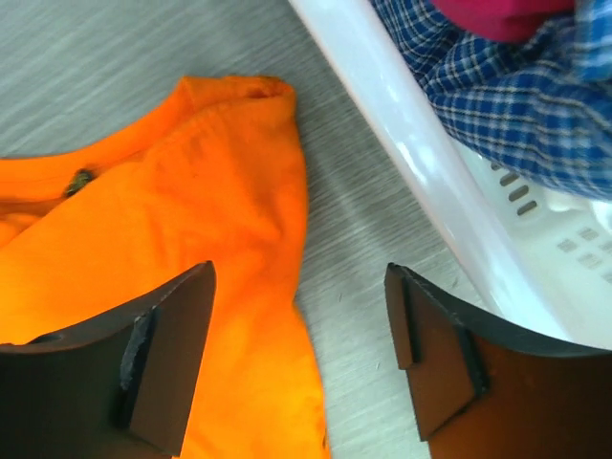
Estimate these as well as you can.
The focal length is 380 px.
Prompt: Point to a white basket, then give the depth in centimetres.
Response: 402,134, 8.5 cm

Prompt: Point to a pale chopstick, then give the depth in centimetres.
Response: I can't answer that: there isn't a pale chopstick in the photo.

